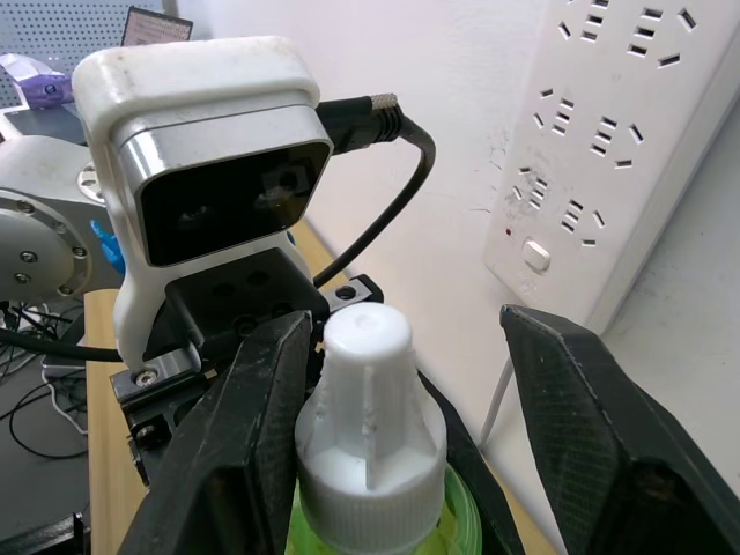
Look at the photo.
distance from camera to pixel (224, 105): 8.9 cm.
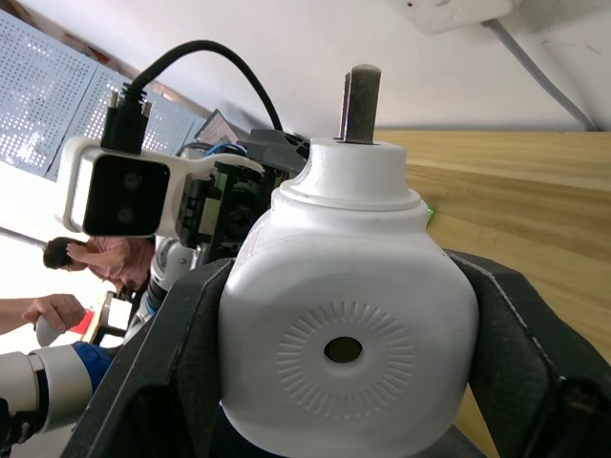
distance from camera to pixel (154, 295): 32.7 cm.
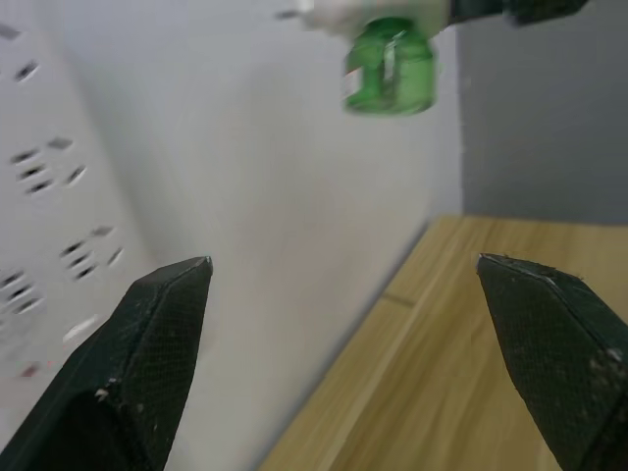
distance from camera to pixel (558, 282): 7.5 cm.
